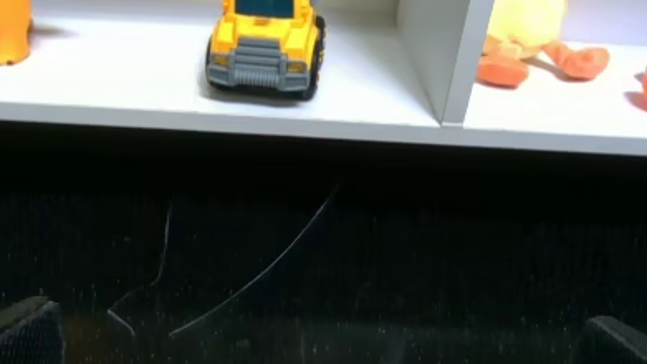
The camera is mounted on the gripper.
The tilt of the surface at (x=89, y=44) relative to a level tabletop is 0 degrees.
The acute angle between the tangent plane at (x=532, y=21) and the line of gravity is 10 degrees.
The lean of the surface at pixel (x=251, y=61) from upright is 12 degrees.
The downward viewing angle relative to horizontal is 35 degrees.
